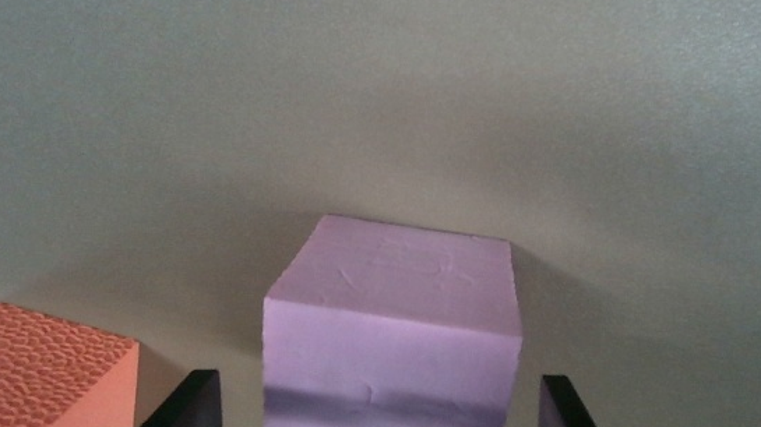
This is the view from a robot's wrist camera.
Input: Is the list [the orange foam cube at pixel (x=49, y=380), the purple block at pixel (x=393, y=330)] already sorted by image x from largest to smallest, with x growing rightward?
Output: no
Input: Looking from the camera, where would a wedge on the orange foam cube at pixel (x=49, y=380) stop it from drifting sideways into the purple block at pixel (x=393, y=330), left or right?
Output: right
